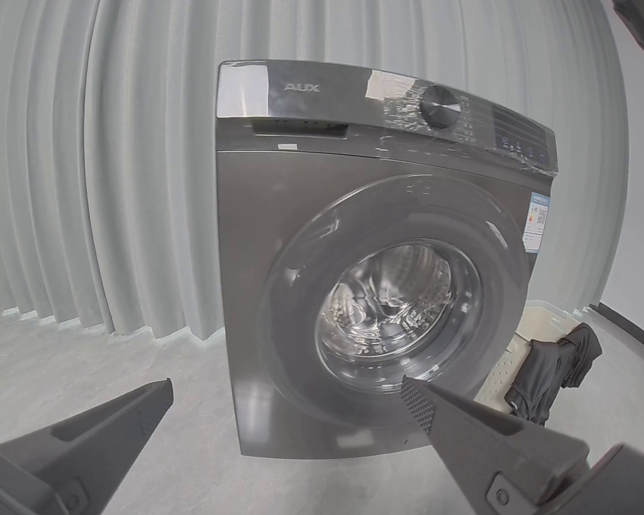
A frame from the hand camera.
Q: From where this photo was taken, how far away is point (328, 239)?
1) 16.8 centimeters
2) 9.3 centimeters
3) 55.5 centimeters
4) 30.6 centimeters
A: 4
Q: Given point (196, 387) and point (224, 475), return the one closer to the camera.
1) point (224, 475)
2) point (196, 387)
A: 1
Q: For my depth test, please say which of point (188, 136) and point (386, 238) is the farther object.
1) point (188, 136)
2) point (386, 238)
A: 1
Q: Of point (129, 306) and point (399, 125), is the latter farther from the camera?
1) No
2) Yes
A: 1
